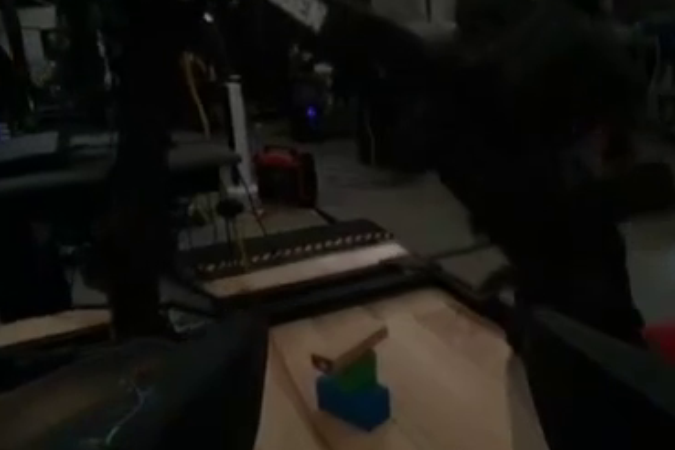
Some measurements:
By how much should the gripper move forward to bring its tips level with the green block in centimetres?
32.5 centimeters
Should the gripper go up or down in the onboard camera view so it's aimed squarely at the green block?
Down
